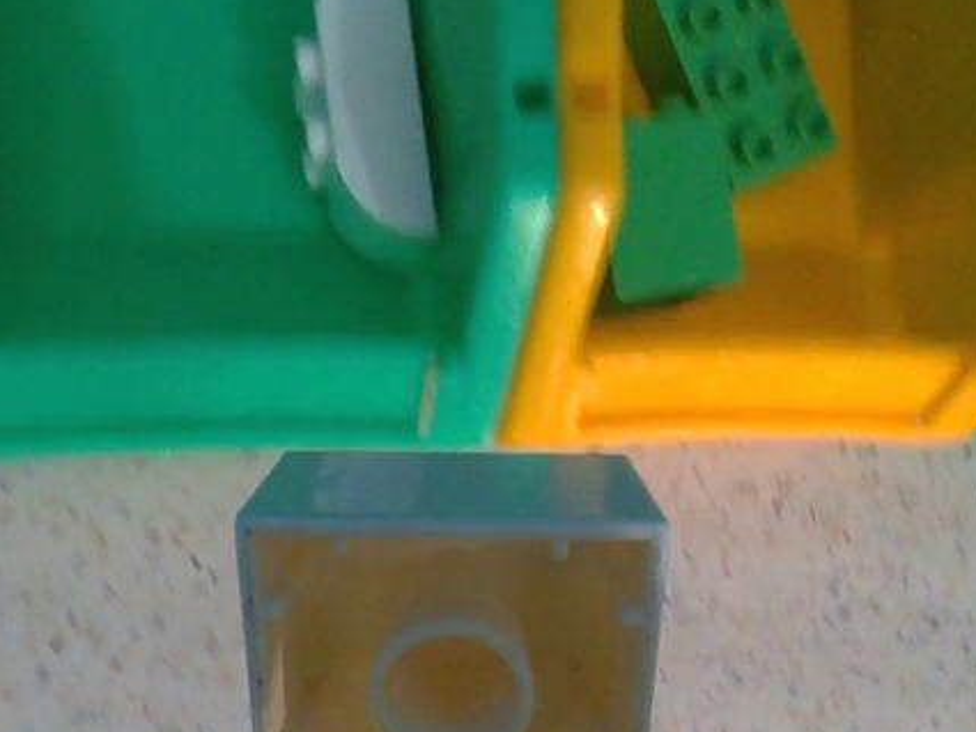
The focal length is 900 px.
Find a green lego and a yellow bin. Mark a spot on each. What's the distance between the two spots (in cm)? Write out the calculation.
Green lego: at (710, 42), depth ≈ 21.1 cm
Yellow bin: at (926, 262), depth ≈ 22.0 cm
Offset across the image ≈ 7.5 cm
Depth offset = 22.0 − 21.1 = 0.9 cm
Total distance = √(offset across the image² + depth offset²) = √(7.5² + 0.9²) = 7.6 cm
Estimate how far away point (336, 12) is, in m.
0.183
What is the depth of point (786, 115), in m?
0.215
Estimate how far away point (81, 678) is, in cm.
20.7
